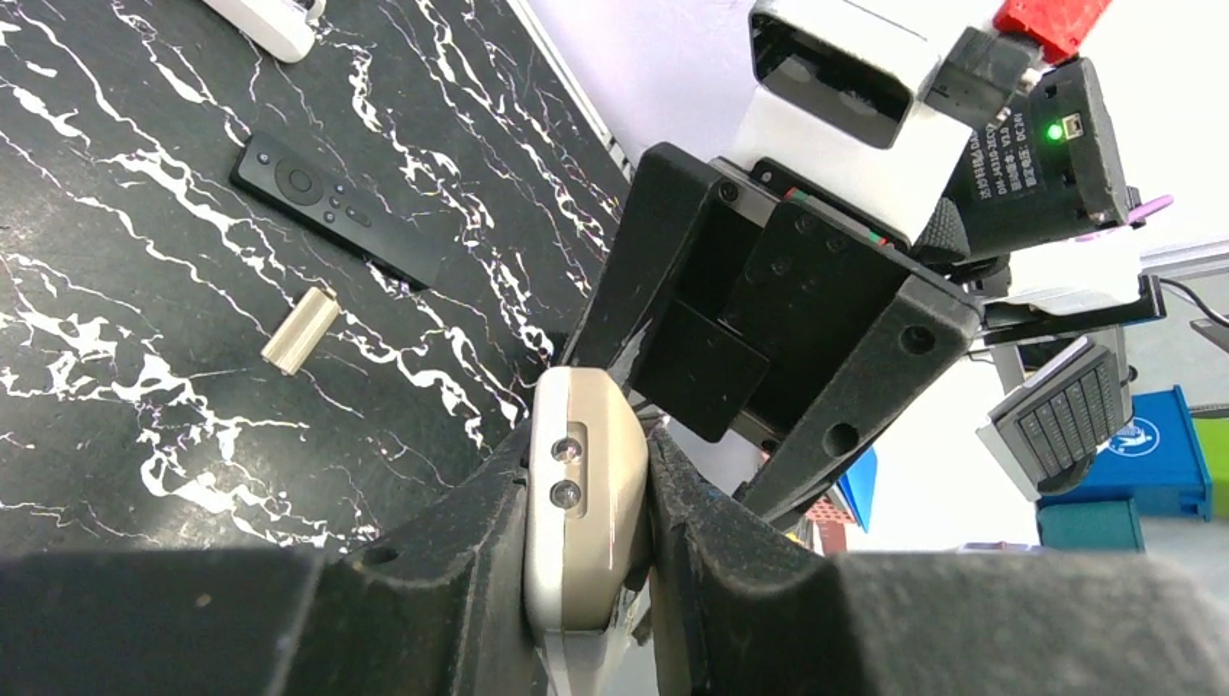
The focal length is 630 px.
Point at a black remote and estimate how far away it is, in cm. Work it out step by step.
Position in the image: (300, 187)
Edges: (242, 153), (440, 266)
Size in pixels = sqrt((440 - 242)^2 + (266 - 153)^2) = 228 px
Actual size: about 15.1 cm
Distance from the camera = focal length * actual size / size in pixels = 630 * 15.1 / 228 = 41.7 cm
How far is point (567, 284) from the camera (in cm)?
62.5
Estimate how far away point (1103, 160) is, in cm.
18.3
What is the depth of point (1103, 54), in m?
0.568
